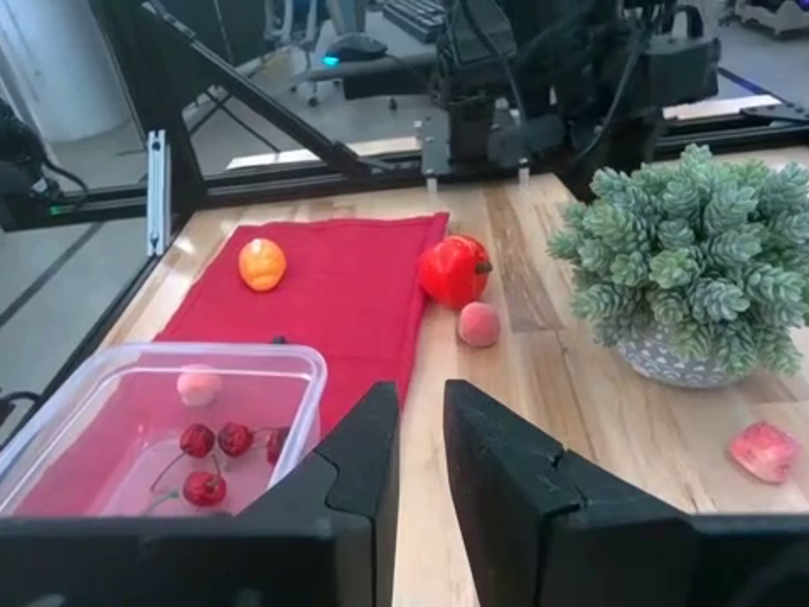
How does the arm need to move the fingertips, in the gripper frame, to reach the small red cherry at (235, 437)? Answer in a sentence.
To touch the small red cherry at (235, 437), the robot must shift its gripper 0.098 m left, 0.150 m down and 0.207 m forward.
left or right to line up w/ the orange oval fruit at (263, 263)? Answer in a sentence.
For alignment with the orange oval fruit at (263, 263), the direction of travel is left.
How far away from the viewer does the orange oval fruit at (263, 263) sit? Answer in a sentence.
In camera coordinates, the orange oval fruit at (263, 263) has a depth of 0.516 m.
